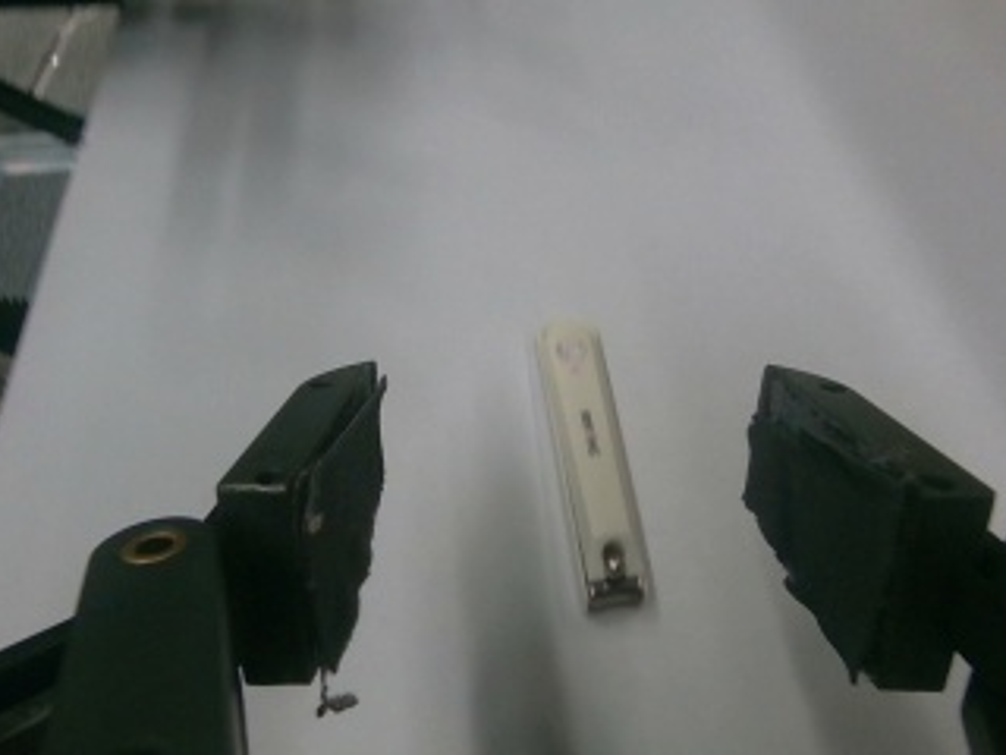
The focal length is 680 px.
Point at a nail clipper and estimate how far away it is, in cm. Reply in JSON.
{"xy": [592, 473], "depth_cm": 14.7}
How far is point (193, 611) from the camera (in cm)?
5.9
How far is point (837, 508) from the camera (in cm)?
8.0
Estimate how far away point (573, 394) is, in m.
0.16
